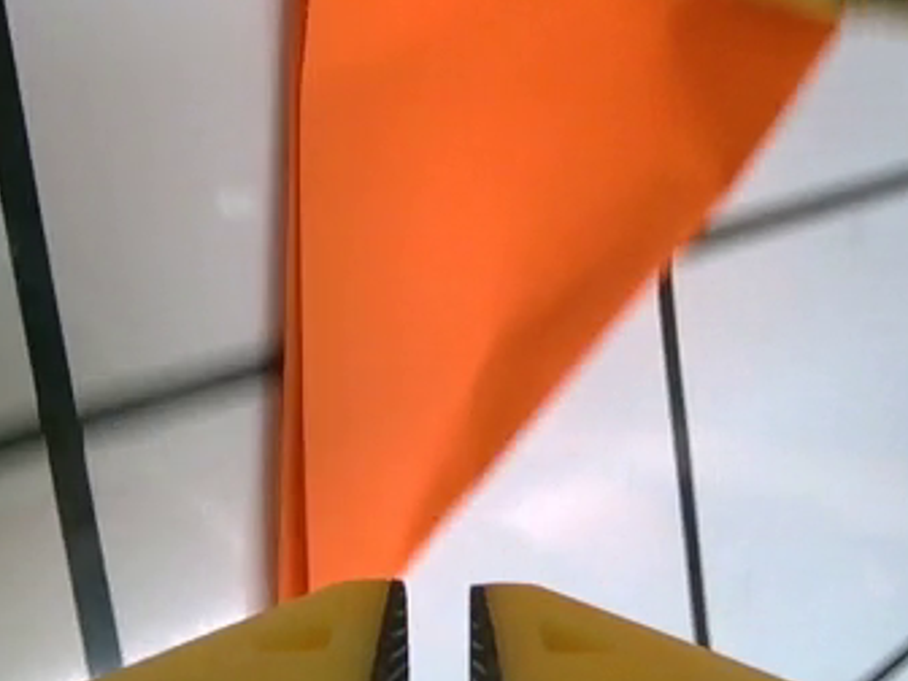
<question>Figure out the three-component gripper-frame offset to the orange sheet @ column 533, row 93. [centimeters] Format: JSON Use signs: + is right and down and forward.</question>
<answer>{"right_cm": 1.4, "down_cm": -2.3, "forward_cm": 7.9}</answer>
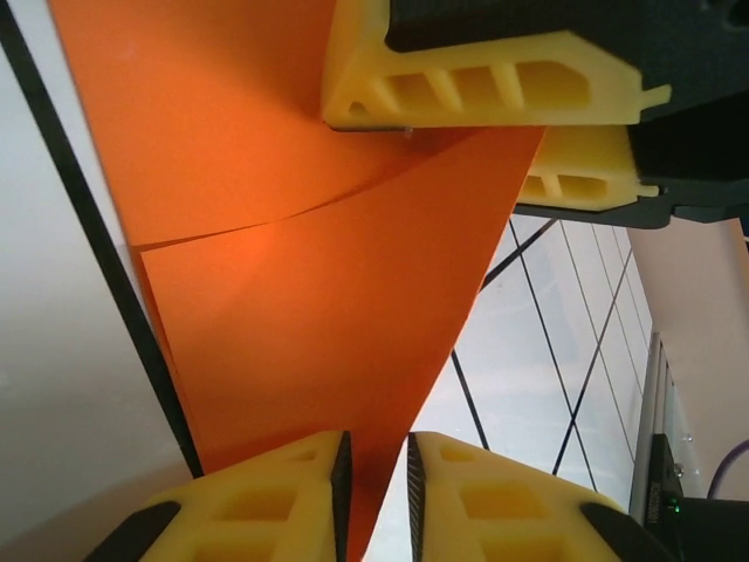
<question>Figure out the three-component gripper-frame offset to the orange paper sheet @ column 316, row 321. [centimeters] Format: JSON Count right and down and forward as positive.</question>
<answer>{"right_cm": -1.5, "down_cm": -1.6, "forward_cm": 2.5}</answer>
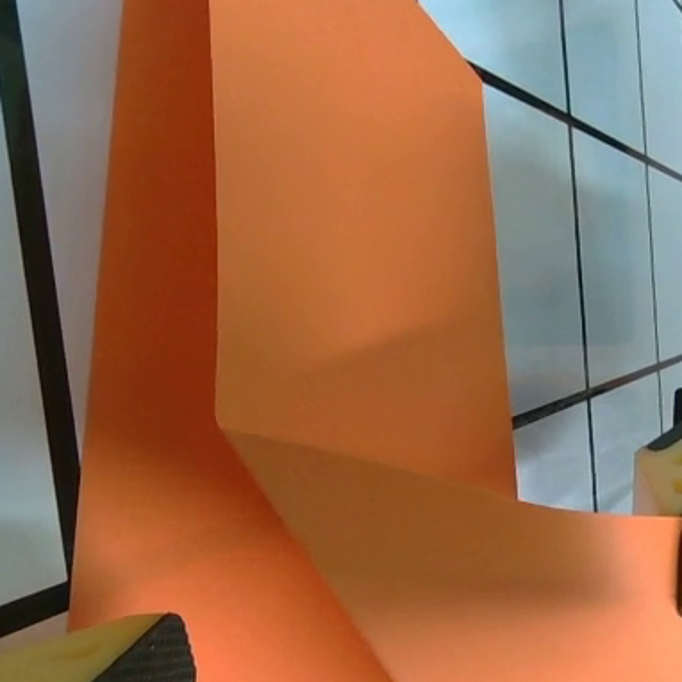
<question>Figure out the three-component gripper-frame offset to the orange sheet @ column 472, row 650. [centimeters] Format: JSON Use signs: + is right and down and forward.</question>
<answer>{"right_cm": 0.3, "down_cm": 0.2, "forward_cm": 0.1}</answer>
